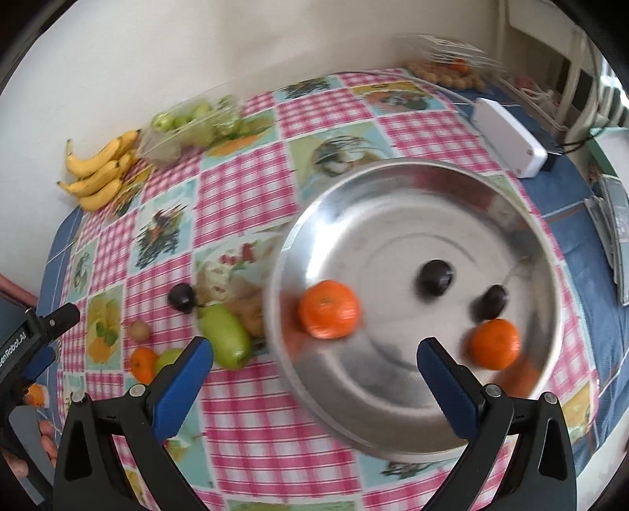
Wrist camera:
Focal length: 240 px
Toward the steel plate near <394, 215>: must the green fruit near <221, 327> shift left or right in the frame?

right

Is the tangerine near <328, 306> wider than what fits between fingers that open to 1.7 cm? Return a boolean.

true

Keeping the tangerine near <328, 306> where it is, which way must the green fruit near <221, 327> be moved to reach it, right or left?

right

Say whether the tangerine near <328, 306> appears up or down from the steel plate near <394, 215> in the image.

down

